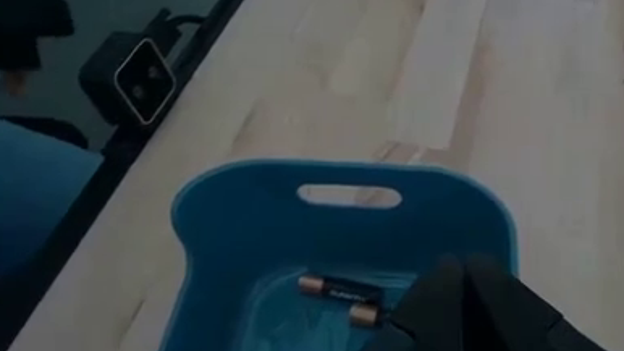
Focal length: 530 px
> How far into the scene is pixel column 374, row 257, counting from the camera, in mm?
269 millimeters
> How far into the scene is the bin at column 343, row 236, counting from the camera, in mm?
263 millimeters
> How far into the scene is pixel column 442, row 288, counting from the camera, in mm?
84 millimeters
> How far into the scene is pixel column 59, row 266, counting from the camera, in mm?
321 millimeters
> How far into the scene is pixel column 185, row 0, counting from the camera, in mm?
1759 millimeters
